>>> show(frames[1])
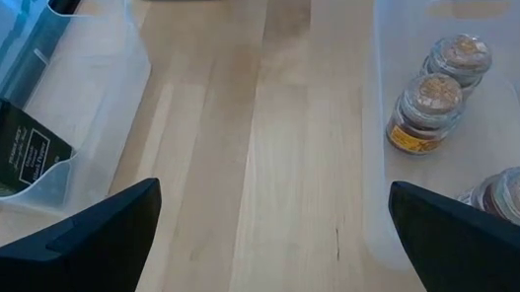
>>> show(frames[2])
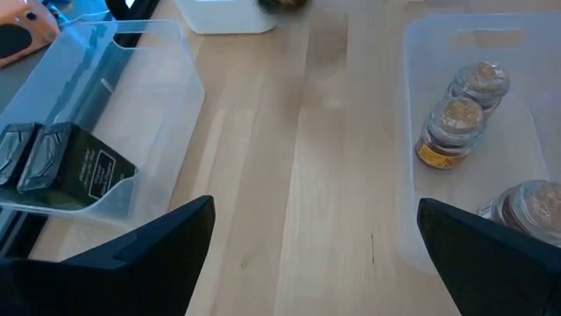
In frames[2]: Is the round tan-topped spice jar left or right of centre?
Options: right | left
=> right
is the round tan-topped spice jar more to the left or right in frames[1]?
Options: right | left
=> right
